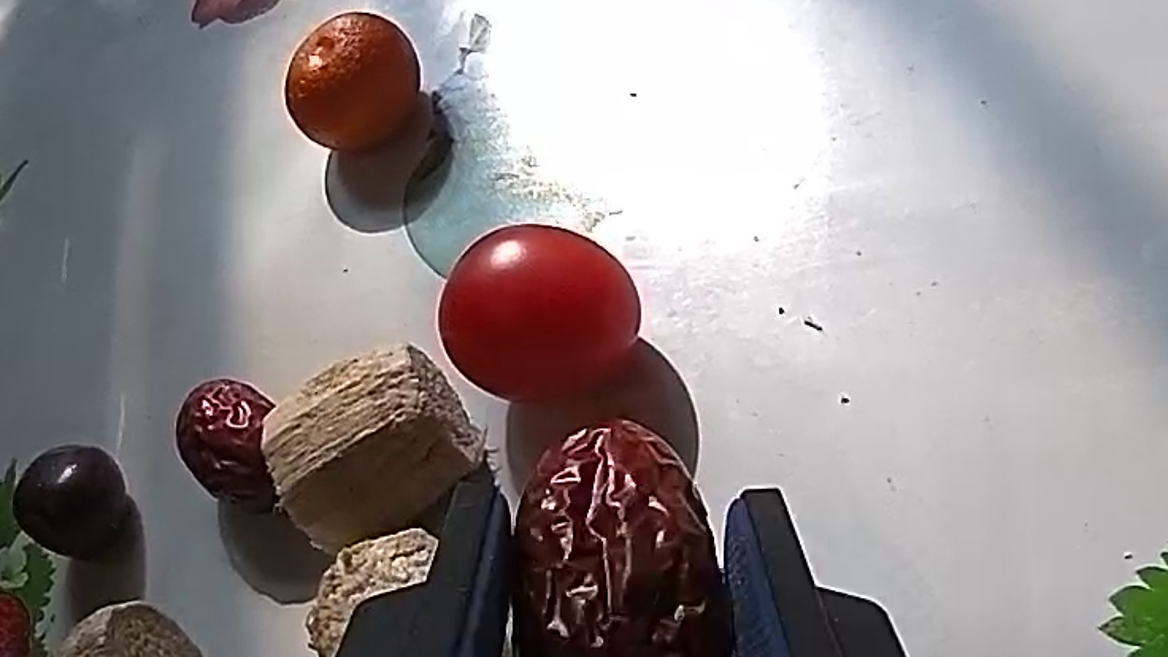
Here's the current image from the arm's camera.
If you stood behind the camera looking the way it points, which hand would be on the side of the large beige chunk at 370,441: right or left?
left
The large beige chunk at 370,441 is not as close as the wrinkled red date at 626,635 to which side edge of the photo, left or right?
right
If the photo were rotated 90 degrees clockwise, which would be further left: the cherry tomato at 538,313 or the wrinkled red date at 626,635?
the wrinkled red date
